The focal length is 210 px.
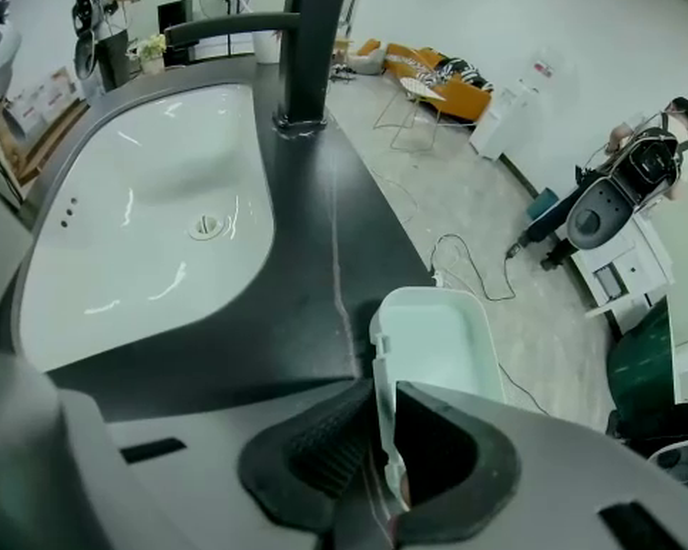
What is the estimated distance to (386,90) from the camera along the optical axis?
7.525 ft

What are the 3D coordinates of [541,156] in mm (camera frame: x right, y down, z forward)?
(1940, -1254, 1431)

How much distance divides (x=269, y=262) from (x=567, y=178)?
2.585m

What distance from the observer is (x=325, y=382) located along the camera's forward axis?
11.8 centimetres

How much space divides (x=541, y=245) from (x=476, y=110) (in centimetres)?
188.5

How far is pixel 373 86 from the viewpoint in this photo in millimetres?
2319

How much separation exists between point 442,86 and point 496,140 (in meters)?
0.890

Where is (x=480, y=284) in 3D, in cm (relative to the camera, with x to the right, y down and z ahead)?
(79.4, 5.4, 108.5)

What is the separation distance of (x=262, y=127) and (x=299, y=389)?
0.902 feet

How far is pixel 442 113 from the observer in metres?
2.143

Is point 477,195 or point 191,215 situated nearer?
point 191,215

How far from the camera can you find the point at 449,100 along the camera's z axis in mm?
1861

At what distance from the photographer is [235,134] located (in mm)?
349

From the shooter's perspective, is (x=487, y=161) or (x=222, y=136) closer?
(x=222, y=136)

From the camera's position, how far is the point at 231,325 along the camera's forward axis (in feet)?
0.421

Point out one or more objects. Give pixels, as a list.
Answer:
- pale rectangular tray (440, 335)

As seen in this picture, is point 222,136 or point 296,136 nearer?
point 296,136

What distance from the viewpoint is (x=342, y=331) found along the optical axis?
0.133 m
